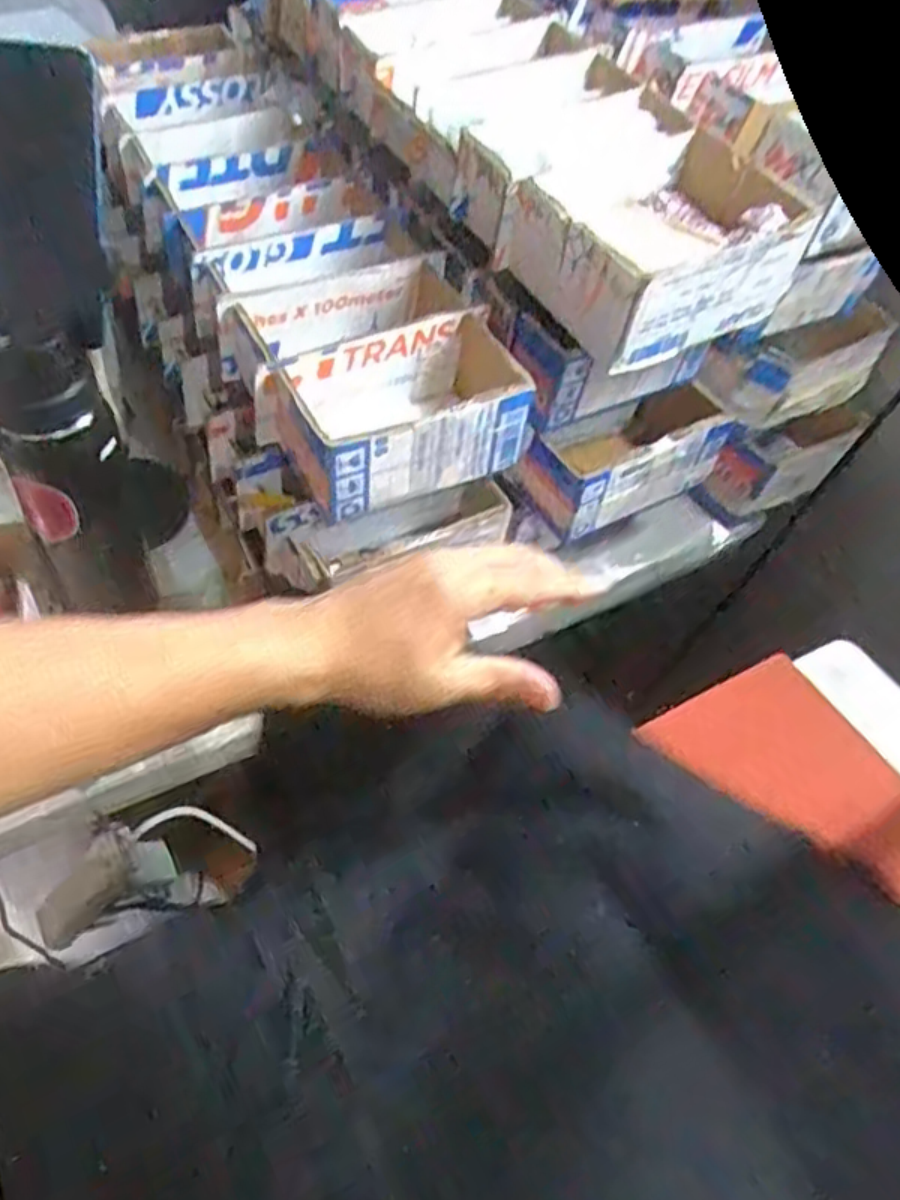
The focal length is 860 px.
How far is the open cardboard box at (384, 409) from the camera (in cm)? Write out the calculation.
Edges: (288, 453), (527, 375)
Real size ≈ 17.5 cm
Size in pixels = √((527 - 288)² + (453 - 375)²) = 251 px
Depth = focal length · real size / size in pixels = 860 · 17.5 / 251 = 60.0 cm
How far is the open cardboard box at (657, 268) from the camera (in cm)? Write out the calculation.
Edges: (529, 293), (793, 199)
Real size ≈ 19.9 cm
Size in pixels = √((793 - 529)² + (293 - 199)²) = 280 px
Depth = focal length · real size / size in pixels = 860 · 19.9 / 280 = 61.1 cm
